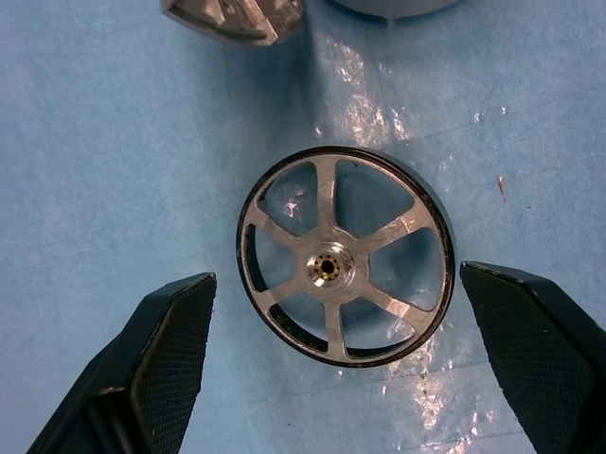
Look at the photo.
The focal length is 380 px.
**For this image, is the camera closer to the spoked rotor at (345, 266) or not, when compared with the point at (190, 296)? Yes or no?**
No

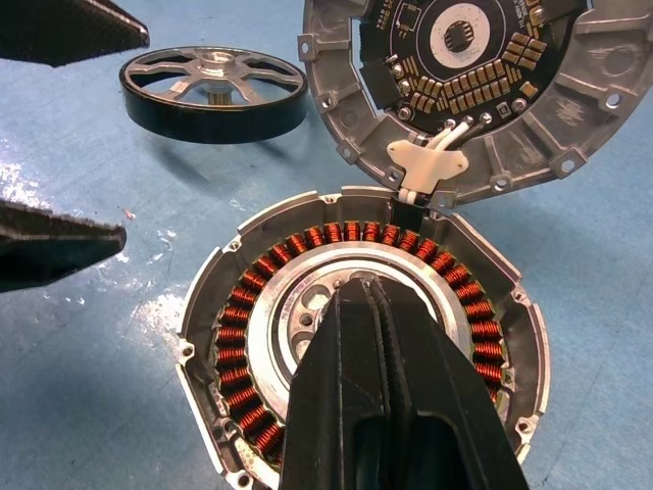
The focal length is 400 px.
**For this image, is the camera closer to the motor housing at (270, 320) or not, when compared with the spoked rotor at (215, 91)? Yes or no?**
Yes

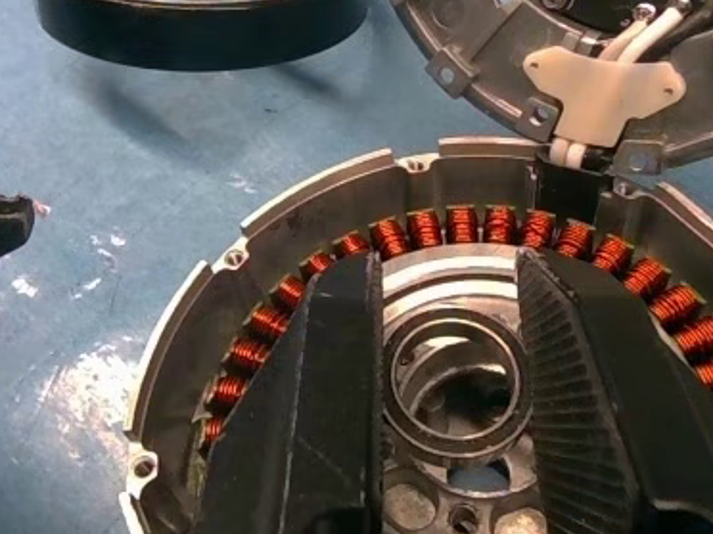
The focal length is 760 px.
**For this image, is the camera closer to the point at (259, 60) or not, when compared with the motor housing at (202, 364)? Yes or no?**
No

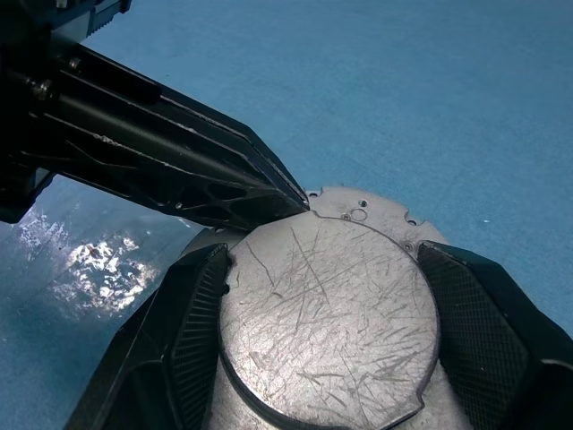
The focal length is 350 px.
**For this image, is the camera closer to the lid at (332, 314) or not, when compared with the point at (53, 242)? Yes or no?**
Yes

